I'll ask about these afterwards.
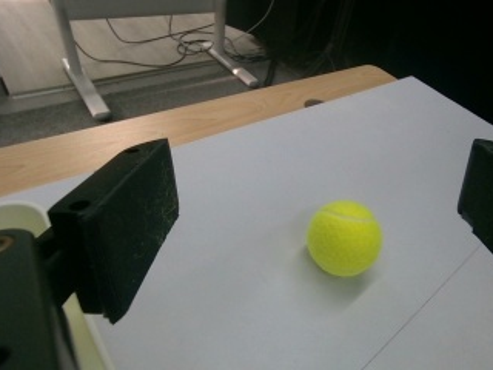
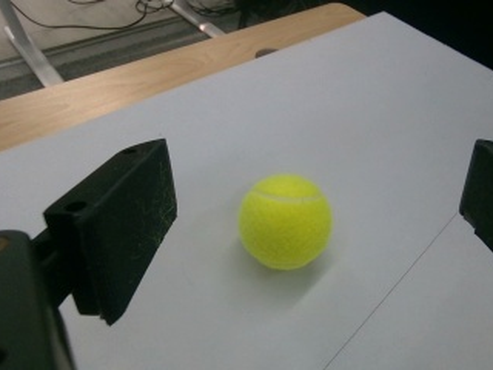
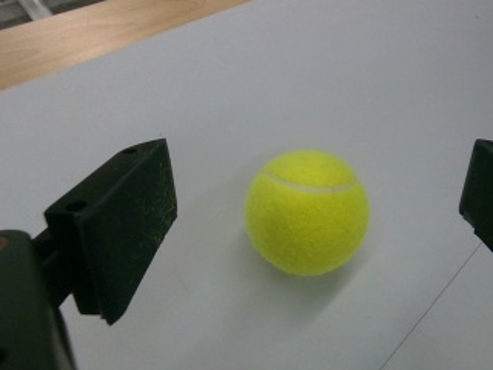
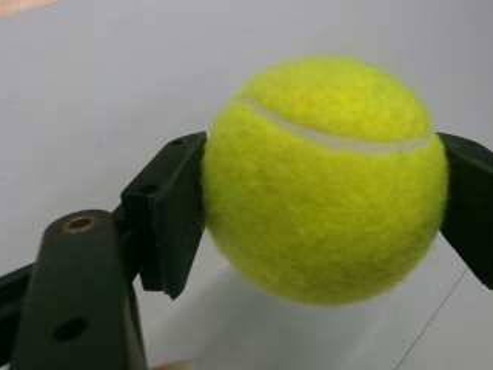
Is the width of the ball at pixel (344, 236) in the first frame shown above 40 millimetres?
yes
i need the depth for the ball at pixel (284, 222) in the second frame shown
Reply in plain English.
Estimated at 208 millimetres.
